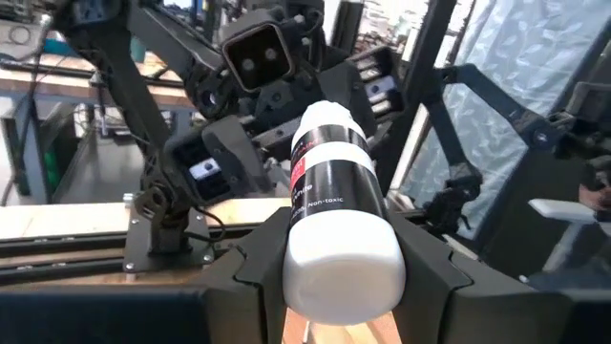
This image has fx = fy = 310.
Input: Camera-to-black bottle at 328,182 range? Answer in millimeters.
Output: 94 millimeters
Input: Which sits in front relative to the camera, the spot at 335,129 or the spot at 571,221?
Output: the spot at 335,129
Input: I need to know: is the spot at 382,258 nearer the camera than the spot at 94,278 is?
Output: yep
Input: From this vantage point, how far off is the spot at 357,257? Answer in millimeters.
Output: 73 millimeters
